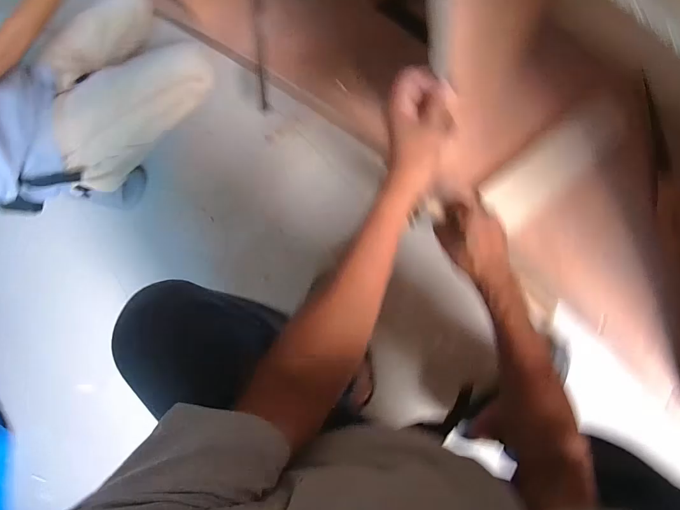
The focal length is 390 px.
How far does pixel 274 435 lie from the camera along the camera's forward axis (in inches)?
11.76

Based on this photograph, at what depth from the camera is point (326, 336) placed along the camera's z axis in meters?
0.389

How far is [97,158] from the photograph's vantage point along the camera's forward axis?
0.683 m

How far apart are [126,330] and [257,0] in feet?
2.597

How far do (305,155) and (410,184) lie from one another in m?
0.461

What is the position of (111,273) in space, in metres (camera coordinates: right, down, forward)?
(-0.624, 0.059, 0.949)

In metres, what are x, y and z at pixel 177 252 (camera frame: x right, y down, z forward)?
(-0.381, -0.003, 0.868)

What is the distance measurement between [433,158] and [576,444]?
354 millimetres

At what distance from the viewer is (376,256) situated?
414 millimetres

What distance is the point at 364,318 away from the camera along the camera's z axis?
41.1 cm

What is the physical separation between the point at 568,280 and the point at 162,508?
2.159ft

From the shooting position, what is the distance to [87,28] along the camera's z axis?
0.644m

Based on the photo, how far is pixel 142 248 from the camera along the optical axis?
0.896m

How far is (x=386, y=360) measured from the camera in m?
0.770

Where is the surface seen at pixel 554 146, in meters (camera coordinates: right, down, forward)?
(0.390, -0.185, 0.608)

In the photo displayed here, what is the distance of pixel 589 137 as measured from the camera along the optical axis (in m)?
0.582
